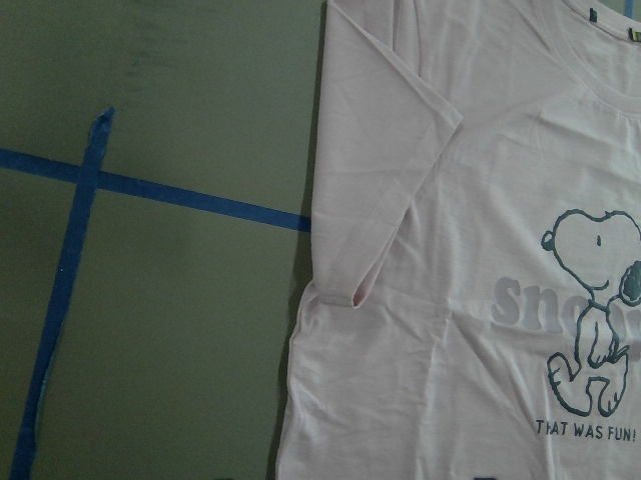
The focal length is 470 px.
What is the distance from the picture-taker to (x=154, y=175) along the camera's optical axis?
26.9 cm

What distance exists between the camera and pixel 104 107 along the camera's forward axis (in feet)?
0.863

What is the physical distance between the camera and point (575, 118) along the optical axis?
1.270ft

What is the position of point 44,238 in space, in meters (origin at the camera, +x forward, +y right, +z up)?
(0.248, -0.147, 0.002)

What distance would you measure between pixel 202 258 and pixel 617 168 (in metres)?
0.355

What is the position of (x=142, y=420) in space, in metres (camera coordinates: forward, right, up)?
(0.257, -0.098, -0.098)

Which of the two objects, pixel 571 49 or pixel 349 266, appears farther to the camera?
pixel 571 49

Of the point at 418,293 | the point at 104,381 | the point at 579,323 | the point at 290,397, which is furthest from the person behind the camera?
the point at 579,323

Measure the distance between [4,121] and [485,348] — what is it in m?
0.332

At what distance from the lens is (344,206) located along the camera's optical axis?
30.3 cm

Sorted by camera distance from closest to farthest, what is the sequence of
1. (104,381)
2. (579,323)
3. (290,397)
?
(104,381), (290,397), (579,323)

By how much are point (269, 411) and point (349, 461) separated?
6.3 centimetres

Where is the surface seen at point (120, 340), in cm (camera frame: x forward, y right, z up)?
(25.7, -11.0, -5.4)

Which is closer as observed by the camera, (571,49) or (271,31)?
(271,31)

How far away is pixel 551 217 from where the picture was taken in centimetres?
37.0

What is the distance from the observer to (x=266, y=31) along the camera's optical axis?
0.983 feet

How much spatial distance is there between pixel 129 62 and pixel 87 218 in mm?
94

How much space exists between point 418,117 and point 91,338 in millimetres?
254

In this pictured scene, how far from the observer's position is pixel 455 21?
352mm

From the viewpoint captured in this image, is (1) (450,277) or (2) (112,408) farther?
(1) (450,277)

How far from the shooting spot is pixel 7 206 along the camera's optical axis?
24.3cm

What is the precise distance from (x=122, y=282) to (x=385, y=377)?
0.174m

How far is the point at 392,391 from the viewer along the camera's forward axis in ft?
1.016
